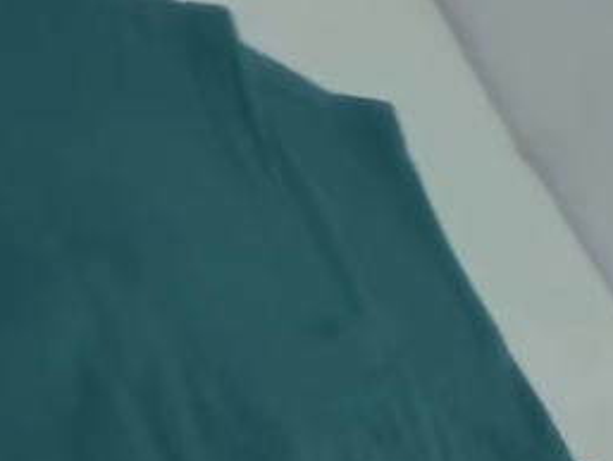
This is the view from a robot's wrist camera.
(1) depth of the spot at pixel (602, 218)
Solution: approximately 1.044 m
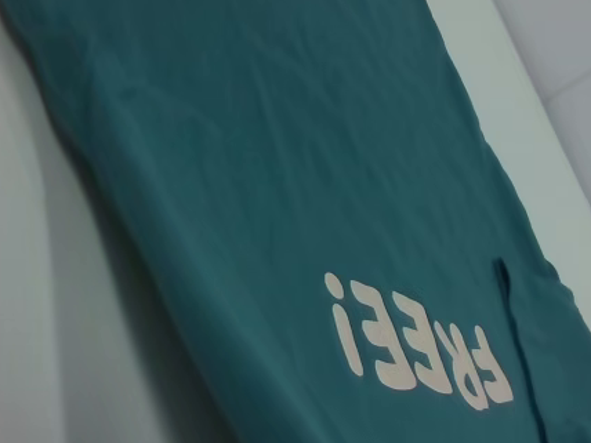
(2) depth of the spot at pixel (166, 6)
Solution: approximately 0.390 m
